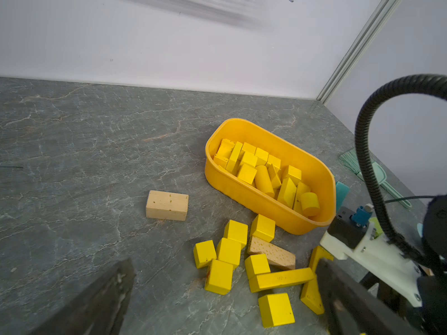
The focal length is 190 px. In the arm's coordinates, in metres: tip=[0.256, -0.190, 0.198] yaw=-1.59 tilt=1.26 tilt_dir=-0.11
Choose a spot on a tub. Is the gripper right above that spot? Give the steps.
Tub: pixel (253, 200)
Going straight down, the gripper lands at: (175, 324)
Offset right in the image ~ 0.100 m
Offset up in the image ~ 0.151 m
Image right, in the arm's axes = (cos(yaw), sin(yaw)) = (cos(-1.59), sin(-1.59)) = (-0.019, -1.000)
Image up, in the arm's axes = (-sin(yaw), cos(yaw)) = (1.000, -0.019)
Move = offset right * image right + offset up * image up = 0.100 * (-0.019, -1.000) + 0.151 * (1.000, -0.019) = (0.149, -0.103) m
Target = tip + move = (0.256, -0.190) + (0.149, -0.103) = (0.405, -0.293) m
Length of the move = sqrt(0.149**2 + (-0.103)**2) = 0.181 m
Lined up (within 0.02 m)? 0.181 >= 0.02, so no
